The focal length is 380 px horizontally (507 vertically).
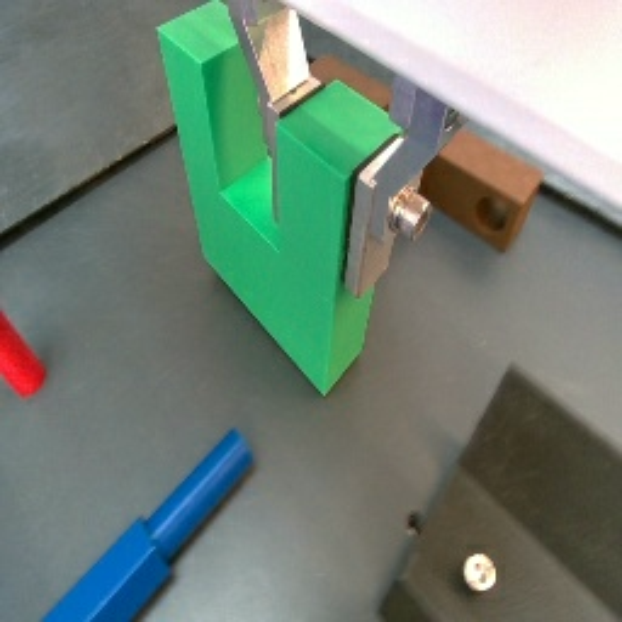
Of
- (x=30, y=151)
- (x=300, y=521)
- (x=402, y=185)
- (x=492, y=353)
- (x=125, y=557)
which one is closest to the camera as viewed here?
(x=402, y=185)

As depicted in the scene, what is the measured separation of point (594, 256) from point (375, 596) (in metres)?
0.209

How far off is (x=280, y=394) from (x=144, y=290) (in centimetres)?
10.0

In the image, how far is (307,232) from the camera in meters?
0.149

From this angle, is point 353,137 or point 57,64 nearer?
point 353,137

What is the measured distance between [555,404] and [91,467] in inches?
7.91

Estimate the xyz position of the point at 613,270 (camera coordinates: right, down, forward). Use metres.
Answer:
(0.189, -0.020, 0.230)

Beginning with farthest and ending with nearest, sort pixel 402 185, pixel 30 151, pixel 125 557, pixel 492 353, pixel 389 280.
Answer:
pixel 30 151 > pixel 389 280 > pixel 492 353 > pixel 125 557 > pixel 402 185

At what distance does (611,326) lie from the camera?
21.0 centimetres

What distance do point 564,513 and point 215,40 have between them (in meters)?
0.202

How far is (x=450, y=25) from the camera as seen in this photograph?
0.066m

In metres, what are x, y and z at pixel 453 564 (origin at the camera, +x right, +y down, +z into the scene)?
(0.059, 0.074, 0.148)

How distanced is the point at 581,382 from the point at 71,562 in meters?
0.247

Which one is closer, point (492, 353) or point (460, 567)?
point (460, 567)

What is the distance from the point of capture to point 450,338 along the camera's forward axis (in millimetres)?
208

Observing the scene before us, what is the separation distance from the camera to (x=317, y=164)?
0.420 ft

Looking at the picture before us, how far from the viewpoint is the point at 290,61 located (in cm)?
13.8

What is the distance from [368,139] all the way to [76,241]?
210 millimetres

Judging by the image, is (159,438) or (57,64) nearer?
(159,438)

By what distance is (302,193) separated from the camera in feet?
0.461

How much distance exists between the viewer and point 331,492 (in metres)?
0.169

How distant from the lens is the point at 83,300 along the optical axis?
22.6 cm

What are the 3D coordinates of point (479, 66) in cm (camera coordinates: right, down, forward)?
(3.0, -3.2, 6.4)
